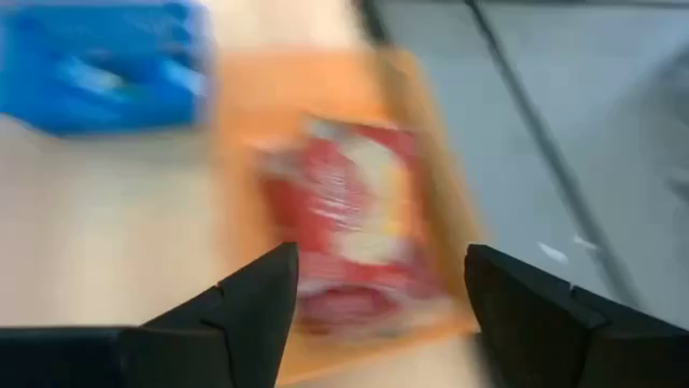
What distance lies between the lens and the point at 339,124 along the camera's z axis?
286 millimetres

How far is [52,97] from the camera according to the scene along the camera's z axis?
248mm

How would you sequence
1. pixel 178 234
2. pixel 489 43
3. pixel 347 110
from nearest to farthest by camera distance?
pixel 178 234, pixel 347 110, pixel 489 43

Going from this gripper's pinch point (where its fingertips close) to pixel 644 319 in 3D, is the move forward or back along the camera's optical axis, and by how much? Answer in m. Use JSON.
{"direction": "back", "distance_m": 0.048}

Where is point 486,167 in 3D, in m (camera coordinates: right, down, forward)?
(0.580, -0.118, 1.441)

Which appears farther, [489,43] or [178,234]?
[489,43]

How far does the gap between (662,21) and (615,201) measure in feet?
4.803

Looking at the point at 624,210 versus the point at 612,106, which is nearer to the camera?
the point at 624,210

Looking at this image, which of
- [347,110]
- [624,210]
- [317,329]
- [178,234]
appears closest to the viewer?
[317,329]

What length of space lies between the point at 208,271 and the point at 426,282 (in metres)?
0.159

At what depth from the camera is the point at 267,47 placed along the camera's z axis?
334 millimetres

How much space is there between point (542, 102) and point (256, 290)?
190.6cm

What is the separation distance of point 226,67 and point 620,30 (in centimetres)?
254.9

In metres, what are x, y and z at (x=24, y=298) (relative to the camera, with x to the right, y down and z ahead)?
(-0.206, 0.065, 0.220)

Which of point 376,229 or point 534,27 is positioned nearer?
point 376,229

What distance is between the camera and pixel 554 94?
169.5 cm

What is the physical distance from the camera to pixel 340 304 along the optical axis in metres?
0.240

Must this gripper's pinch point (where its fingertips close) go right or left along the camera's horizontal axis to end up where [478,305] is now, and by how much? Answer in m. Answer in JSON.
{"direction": "right", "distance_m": 0.026}

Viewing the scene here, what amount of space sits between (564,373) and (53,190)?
31.2 centimetres

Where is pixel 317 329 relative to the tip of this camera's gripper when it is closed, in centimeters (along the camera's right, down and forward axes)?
(-3.0, 7.0, 12.2)

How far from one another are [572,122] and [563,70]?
0.317 metres

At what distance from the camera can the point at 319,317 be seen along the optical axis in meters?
0.234

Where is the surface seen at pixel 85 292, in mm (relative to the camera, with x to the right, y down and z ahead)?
(-173, 64, 229)

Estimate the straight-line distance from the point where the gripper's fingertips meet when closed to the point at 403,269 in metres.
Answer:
0.154

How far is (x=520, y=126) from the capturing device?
61.76 inches

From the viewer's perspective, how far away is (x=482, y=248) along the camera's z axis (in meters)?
0.098

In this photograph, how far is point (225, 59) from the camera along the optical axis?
0.318 m
